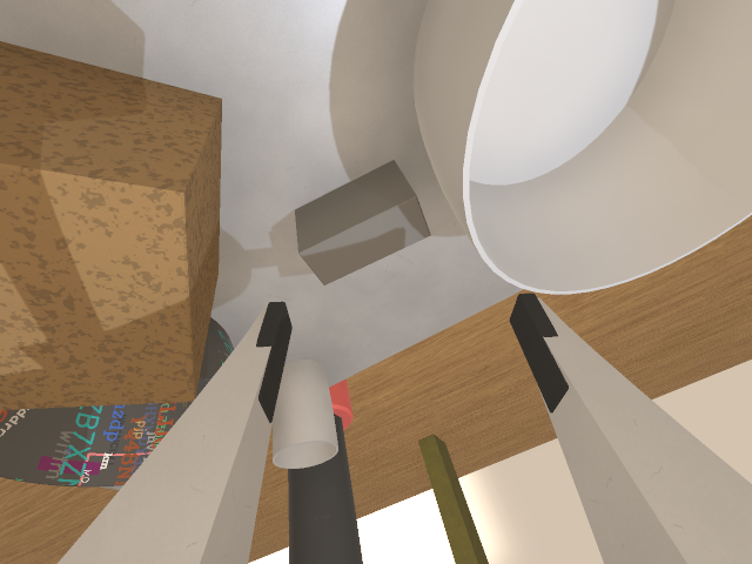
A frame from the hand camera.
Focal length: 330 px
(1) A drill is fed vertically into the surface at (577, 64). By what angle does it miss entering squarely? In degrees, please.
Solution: 0
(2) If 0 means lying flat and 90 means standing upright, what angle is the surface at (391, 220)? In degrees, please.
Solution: 0
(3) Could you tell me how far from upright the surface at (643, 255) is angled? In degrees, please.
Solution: 2
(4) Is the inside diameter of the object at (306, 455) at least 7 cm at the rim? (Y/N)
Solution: N
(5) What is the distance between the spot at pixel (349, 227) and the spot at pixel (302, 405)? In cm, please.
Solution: 18
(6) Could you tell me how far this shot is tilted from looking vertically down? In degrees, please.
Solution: 45
